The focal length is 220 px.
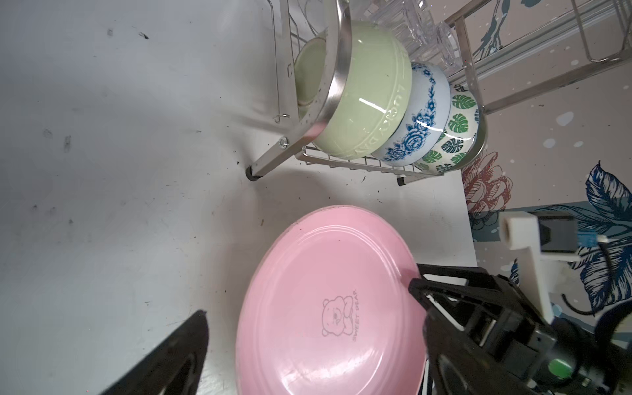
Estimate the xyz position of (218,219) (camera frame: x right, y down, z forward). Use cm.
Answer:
(-9.3, 2.4, 21.4)

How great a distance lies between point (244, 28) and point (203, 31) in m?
0.053

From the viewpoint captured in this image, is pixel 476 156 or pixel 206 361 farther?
pixel 476 156

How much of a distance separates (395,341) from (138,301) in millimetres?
246

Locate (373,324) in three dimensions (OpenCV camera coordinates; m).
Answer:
(0.064, 0.134, 0.241)

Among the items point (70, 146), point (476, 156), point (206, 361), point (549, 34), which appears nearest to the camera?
point (70, 146)

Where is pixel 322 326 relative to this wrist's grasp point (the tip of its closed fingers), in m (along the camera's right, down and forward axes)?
(0.008, 0.070, 0.121)

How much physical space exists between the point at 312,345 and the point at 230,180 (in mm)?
169

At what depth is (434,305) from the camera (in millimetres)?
231

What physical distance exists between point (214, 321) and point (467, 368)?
196 mm

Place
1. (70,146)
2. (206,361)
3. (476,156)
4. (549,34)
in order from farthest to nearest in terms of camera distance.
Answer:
(549,34)
(476,156)
(206,361)
(70,146)

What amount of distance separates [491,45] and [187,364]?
93.2cm

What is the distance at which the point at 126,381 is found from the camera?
2.41 inches

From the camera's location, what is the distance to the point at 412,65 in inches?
9.39

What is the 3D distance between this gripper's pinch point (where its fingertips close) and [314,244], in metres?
0.121

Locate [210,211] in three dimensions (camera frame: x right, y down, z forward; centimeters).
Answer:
(-9.9, 1.7, 21.1)

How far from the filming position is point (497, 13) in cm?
56.2

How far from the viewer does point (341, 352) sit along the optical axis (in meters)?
0.222

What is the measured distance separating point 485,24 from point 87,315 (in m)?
0.897

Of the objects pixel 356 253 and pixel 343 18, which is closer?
pixel 343 18

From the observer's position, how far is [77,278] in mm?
150

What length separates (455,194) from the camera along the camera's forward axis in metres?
0.626

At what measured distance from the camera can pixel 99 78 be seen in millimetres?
175

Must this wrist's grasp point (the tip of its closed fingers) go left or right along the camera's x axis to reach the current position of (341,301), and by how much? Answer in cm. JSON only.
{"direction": "right", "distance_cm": 2.9}

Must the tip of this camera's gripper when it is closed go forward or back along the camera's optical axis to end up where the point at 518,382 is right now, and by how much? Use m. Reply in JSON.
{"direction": "back", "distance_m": 0.033}

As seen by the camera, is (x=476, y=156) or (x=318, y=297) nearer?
(x=318, y=297)

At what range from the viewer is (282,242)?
187 mm
